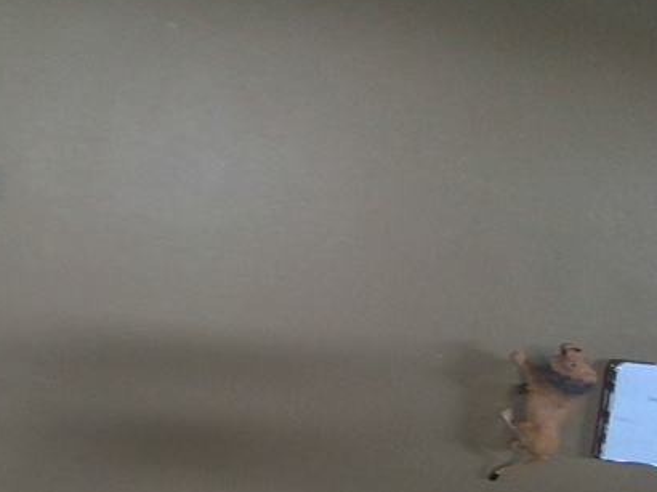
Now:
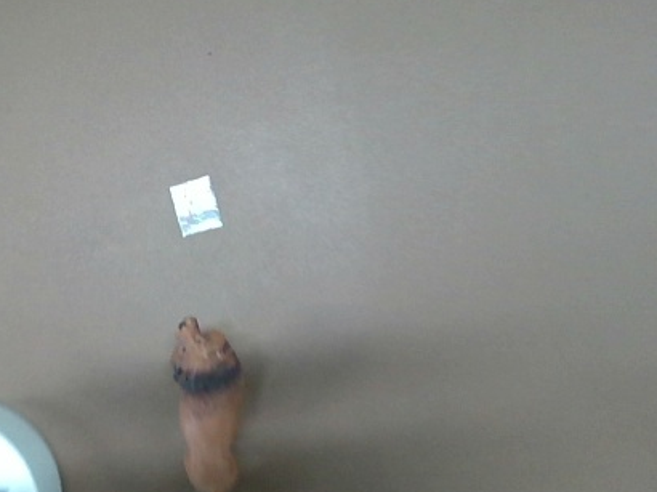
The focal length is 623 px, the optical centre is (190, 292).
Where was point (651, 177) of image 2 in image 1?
[290, 251]
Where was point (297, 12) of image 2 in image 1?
[93, 71]
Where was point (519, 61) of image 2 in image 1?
[230, 151]
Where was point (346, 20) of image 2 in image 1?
[125, 87]
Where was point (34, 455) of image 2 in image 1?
out of view
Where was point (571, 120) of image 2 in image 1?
[251, 200]
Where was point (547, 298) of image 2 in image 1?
[205, 312]
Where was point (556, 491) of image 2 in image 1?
[179, 438]
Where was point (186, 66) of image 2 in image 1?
[8, 85]
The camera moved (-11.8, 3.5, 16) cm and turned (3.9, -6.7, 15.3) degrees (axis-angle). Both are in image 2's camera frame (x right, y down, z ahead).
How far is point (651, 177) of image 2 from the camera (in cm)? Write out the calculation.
Match in image 1: (290, 251)
Lens distortion: small
Corrected for the turn = (290, 251) rotated by (-3.9, 6.7, -15.3) degrees = (356, 257)
Shift in x = 356 - 651 = -295 px
Pixels from centre = 356 - 190 = 166 px
Depth = (focal length * move right - pixels from centre * move ahead) / shift = (623 * (-11.8) - 166 * 16) / (-295) = (-7351.4 - 2656) / (-295) = -10007.4 / (-295) = 33.9 cm
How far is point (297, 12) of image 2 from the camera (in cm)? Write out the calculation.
Match in image 1: (93, 71)
Lens distortion: small
Corrected for the turn = (93, 71) rotated by (-3.9, 6.7, -15.3) degrees = (120, 143)
Shift in x = 120 - 297 = -177 px
Pixels from centre = 120 - 190 = -70 px
Depth = (focal length * move right - pixels from centre * move ahead) / shift = (623 * (-11.8) - (-70) * 16) / (-177) = (-7351.4 - (-1120)) / (-177) = -6231.4 / (-177) = 35.2 cm
